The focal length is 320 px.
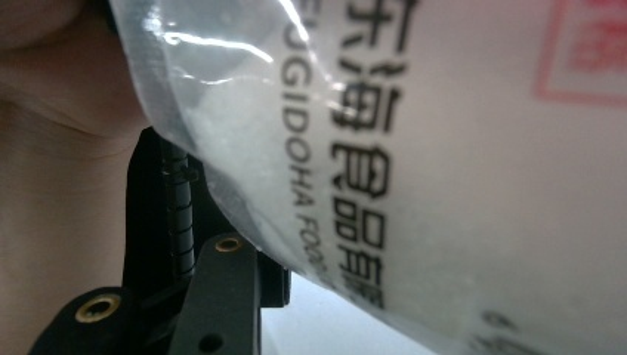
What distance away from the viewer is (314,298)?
0.293m

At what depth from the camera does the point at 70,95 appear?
9.9 centimetres

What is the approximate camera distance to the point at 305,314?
0.285 meters

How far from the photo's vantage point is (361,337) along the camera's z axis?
0.798 ft

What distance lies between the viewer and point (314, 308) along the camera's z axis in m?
0.285

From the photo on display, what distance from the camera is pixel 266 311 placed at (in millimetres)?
308
